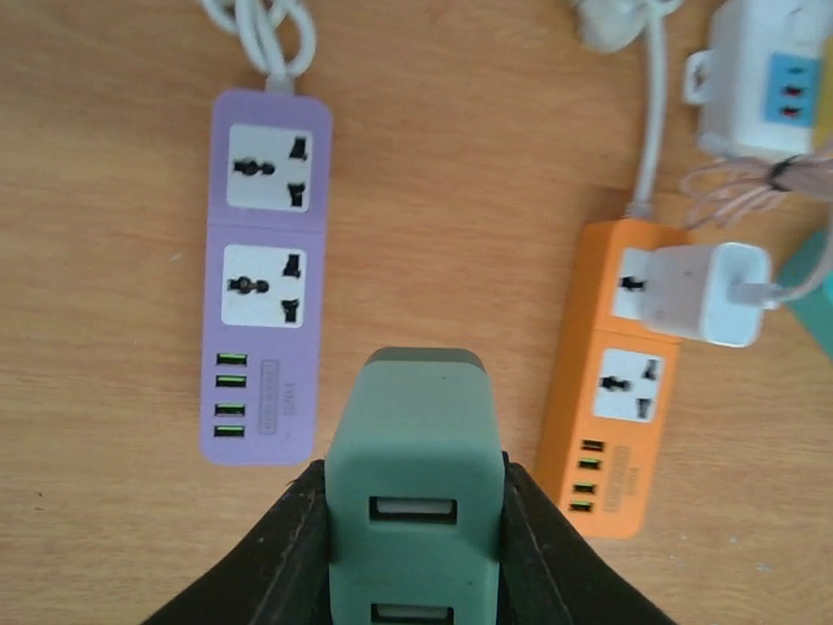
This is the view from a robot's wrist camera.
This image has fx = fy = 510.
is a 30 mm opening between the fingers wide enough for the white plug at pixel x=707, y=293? No.
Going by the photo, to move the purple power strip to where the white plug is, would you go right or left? Right.
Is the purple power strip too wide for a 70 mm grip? No.
